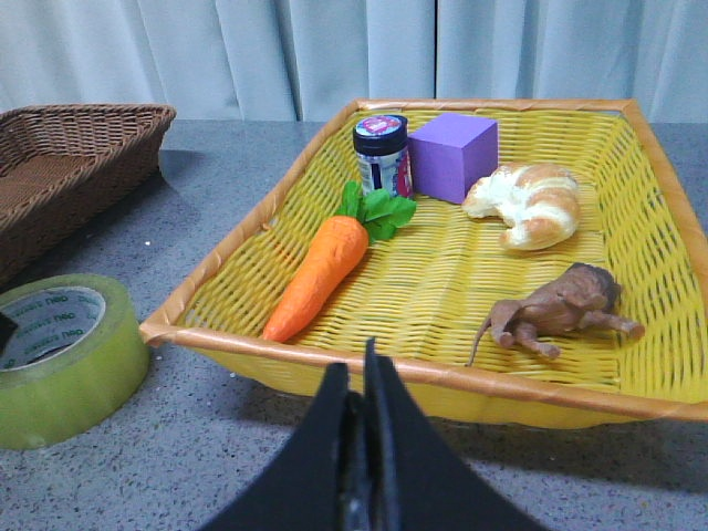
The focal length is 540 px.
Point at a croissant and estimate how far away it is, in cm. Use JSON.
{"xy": [532, 196], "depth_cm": 43.5}
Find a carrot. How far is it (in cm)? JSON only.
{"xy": [370, 218], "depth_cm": 46.3}
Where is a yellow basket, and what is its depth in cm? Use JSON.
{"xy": [424, 288], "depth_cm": 41.0}
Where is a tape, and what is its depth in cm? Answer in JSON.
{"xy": [74, 358], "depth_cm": 31.1}
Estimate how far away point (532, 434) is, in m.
0.303
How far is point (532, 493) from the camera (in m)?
0.274
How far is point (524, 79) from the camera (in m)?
0.688
